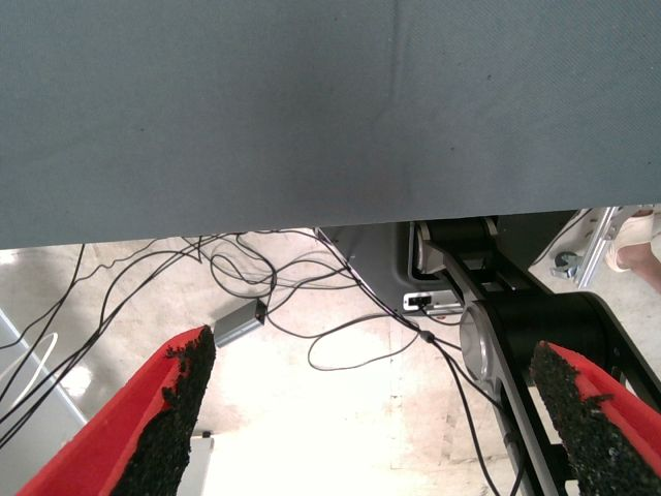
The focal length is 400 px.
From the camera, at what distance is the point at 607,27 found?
18.1 cm

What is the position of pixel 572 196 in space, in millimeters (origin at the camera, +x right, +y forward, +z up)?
(137, 232, 32)

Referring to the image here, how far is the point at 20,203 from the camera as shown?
218 mm

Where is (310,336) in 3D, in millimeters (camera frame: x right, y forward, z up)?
(-104, 1540, -322)

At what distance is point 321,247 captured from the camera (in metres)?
1.305

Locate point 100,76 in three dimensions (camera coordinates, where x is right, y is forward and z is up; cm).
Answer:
(-10.9, 18.3, 8.0)

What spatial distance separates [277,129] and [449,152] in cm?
9.1

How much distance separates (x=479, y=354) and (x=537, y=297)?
0.378 ft

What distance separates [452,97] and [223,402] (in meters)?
1.824

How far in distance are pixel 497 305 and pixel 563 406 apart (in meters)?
0.486

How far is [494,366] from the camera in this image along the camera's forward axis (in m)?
0.494

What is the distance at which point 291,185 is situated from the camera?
219mm

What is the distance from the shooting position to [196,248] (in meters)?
1.278

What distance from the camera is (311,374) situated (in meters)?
1.671

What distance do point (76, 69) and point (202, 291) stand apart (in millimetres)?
1277

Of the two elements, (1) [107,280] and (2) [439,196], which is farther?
(1) [107,280]

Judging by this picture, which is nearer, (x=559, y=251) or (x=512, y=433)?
(x=512, y=433)

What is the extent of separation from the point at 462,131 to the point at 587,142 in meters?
0.070

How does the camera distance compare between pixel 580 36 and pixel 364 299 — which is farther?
pixel 364 299

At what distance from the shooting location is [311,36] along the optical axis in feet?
0.581

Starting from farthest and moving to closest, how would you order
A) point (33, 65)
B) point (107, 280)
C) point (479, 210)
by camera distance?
point (107, 280) → point (479, 210) → point (33, 65)

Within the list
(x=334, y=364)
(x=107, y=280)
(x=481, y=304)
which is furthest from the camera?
(x=334, y=364)

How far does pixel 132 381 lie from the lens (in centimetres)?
7.4
